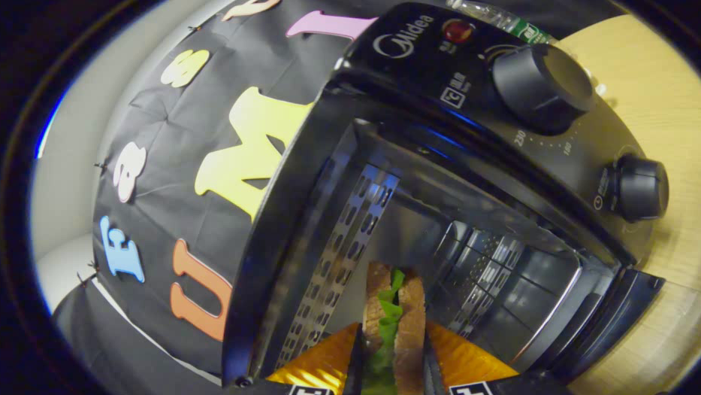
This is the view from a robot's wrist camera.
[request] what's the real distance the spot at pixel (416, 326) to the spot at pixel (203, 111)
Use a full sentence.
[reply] From the spot at pixel (416, 326) to the spot at pixel (203, 111) it is 82 cm.
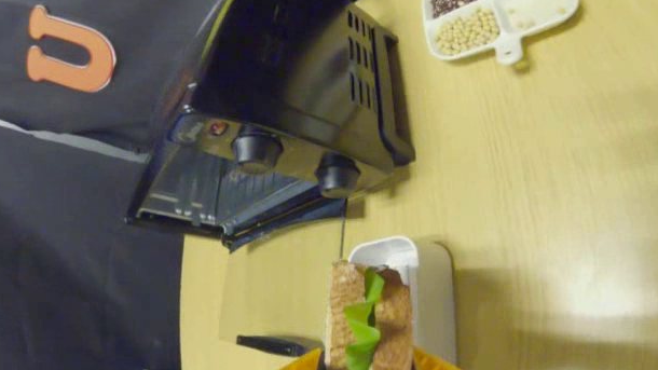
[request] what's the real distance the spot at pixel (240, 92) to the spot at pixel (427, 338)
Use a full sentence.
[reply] From the spot at pixel (240, 92) to the spot at pixel (427, 338) it is 21 cm.
